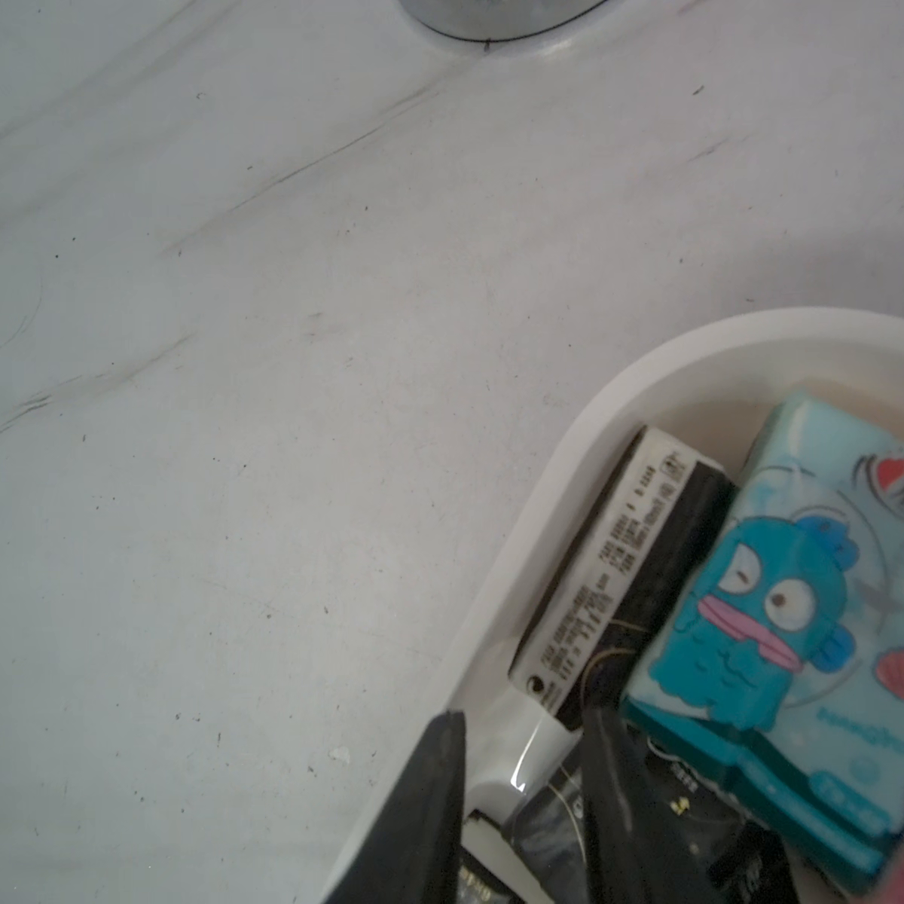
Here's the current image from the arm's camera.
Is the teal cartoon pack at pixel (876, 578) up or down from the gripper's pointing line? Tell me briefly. Go up.
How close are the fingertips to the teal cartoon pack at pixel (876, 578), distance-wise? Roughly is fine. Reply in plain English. Distance from the fingertips to the teal cartoon pack at pixel (876, 578): 3 in.
